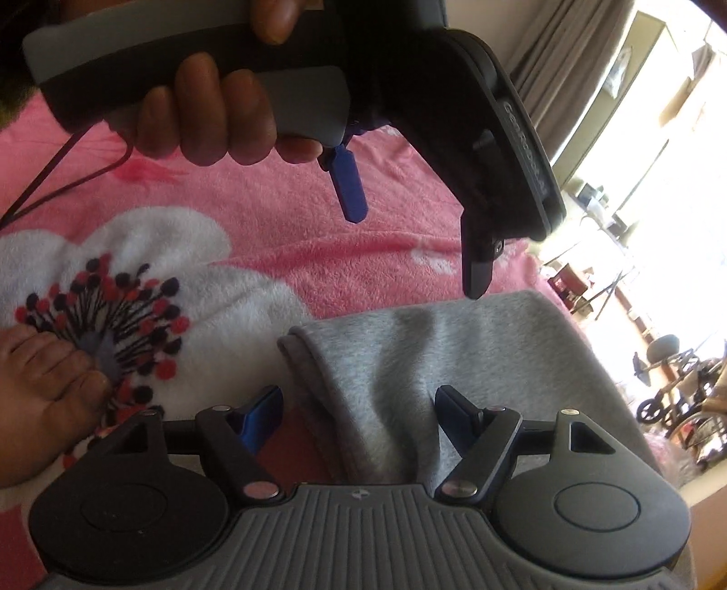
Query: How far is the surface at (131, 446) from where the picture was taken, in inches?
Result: 2.8 inches
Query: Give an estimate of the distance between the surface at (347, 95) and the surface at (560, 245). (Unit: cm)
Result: 202.6 centimeters
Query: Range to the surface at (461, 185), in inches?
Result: 5.1 inches
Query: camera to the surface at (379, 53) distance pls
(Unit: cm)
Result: 10.1 centimeters
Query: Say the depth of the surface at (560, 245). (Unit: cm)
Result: 174.3 centimeters
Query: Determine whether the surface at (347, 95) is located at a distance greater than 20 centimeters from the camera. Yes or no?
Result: No
